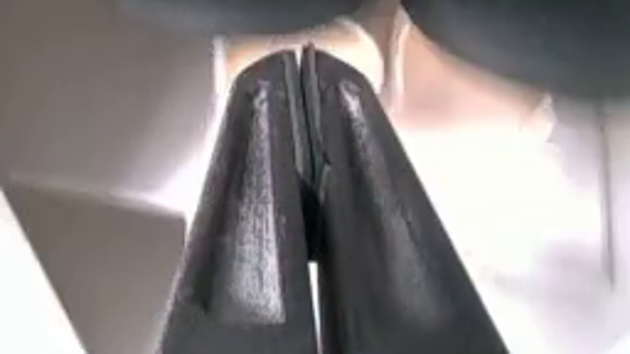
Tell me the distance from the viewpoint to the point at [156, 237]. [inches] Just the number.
26.2

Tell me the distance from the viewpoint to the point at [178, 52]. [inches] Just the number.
18.7

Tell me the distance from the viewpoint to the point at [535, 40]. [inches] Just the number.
7.9

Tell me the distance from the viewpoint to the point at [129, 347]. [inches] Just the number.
24.7

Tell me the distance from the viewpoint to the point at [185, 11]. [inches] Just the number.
8.0

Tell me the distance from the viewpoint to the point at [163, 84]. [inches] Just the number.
18.3

